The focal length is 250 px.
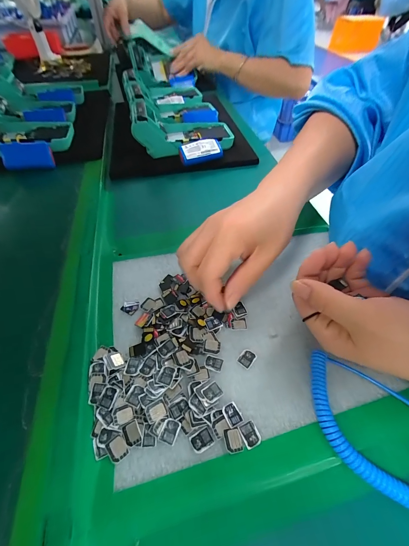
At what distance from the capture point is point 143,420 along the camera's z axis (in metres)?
0.18

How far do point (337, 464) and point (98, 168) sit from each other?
461 millimetres

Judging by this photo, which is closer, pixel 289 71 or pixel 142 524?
pixel 142 524

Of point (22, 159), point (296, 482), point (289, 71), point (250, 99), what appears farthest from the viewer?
point (250, 99)

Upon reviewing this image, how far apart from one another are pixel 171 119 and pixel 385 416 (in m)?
0.53

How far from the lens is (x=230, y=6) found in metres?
0.64

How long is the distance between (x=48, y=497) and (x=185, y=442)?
0.09 m

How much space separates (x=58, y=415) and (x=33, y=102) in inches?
23.16

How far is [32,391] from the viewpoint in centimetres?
18.9

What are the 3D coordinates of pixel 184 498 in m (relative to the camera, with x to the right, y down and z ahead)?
(-0.013, 0.143, 0.159)

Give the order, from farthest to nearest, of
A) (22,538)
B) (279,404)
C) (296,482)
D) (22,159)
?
(22,159) → (279,404) → (296,482) → (22,538)

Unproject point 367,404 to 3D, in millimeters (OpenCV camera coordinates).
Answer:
(123, 99, 190)

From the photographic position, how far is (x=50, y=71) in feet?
2.27

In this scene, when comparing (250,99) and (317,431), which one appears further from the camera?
(250,99)

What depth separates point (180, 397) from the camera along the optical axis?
0.19 m

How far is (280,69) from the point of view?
2.018 ft

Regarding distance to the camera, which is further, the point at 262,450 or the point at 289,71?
the point at 289,71

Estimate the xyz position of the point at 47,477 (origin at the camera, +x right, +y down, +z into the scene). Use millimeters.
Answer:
(-96, 125, 154)

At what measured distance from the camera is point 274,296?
25.5 centimetres

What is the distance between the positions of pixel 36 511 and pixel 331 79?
44.5 cm

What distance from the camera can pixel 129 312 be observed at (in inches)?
9.49

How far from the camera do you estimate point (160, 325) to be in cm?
22.8

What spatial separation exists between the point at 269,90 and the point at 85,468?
2.620 ft
